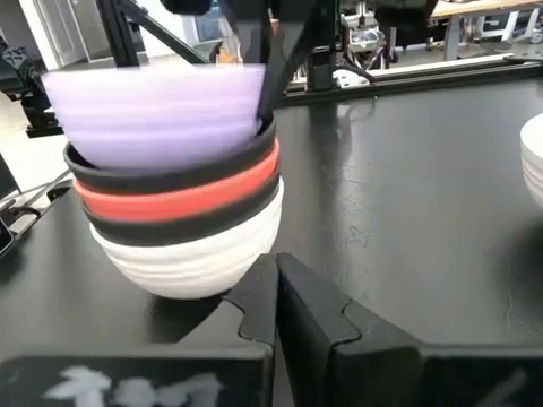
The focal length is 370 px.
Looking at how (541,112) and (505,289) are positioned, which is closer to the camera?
(505,289)

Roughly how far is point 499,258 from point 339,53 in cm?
47.9

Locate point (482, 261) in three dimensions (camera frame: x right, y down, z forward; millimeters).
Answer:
(154, 43, 284)

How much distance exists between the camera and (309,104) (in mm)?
649

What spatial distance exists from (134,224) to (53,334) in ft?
0.466

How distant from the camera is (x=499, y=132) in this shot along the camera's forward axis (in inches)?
17.96

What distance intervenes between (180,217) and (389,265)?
0.171 m

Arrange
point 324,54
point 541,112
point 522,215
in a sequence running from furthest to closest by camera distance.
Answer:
point 324,54, point 541,112, point 522,215

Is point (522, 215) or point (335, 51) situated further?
point (335, 51)

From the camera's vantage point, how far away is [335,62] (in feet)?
2.138

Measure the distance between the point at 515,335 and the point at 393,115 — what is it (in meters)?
0.382

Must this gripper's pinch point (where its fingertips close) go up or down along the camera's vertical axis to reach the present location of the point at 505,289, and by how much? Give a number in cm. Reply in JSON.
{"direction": "down", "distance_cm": 3.9}

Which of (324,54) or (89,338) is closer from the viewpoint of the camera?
(89,338)

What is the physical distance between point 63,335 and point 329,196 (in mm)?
272

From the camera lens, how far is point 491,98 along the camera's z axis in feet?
1.802

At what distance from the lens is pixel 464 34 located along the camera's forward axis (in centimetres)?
292.9

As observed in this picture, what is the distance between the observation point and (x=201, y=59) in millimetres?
664

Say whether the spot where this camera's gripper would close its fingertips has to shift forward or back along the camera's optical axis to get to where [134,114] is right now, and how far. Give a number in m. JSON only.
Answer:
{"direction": "forward", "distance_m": 0.068}

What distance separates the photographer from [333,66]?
2.131 feet

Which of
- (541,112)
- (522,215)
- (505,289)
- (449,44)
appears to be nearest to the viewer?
(505,289)

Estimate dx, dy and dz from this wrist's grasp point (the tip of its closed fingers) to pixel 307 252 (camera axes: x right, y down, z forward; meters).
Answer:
(0.029, 0.023, 0.206)

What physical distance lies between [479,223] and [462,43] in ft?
10.376

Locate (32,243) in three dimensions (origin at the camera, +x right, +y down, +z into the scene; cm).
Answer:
(-26.5, 4.5, 38.2)

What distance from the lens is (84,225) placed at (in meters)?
0.400

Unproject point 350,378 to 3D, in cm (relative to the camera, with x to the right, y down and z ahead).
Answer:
(1.1, 2.5, 5.3)

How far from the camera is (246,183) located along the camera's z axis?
0.215m

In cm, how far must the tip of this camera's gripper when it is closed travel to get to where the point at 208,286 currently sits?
13.7
